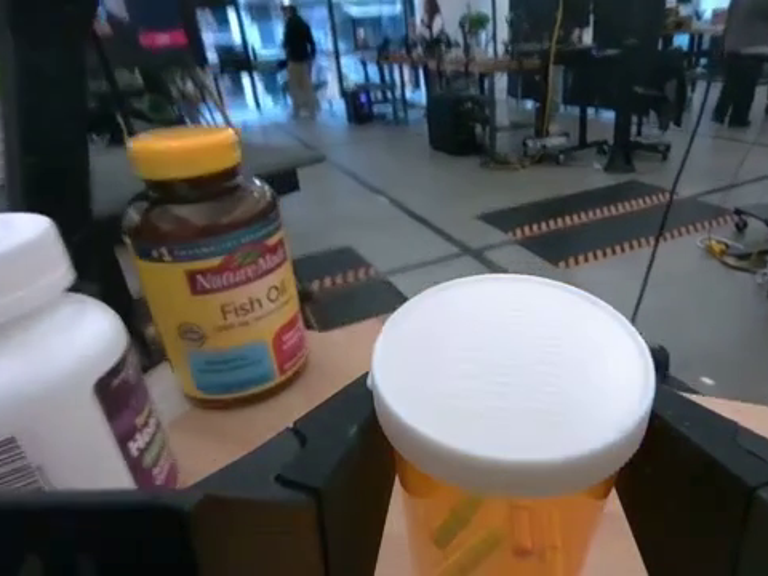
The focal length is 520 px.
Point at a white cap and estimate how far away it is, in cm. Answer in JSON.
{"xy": [514, 368], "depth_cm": 8.2}
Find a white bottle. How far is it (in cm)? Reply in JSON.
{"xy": [52, 416], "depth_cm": 14.0}
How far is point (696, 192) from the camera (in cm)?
351.8
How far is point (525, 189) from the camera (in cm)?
382.5
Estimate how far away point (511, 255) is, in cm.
283.7
